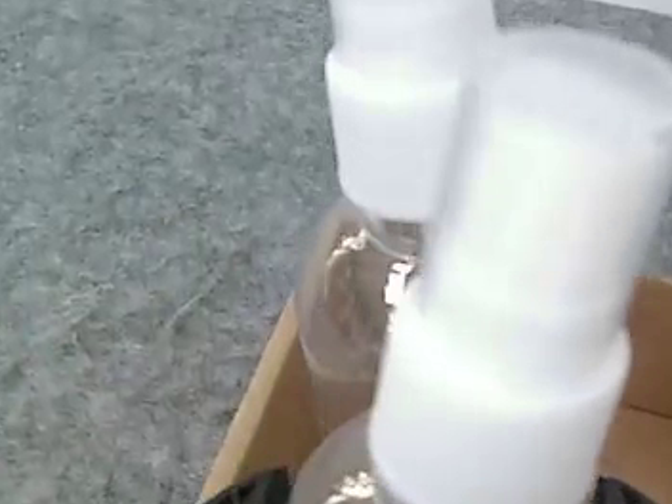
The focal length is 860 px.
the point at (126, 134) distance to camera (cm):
37.8
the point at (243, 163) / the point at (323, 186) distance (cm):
3.5
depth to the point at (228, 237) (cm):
34.3
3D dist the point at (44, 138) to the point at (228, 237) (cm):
9.5
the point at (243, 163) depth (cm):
36.7
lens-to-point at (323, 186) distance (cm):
35.9
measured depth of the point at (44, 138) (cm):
37.7
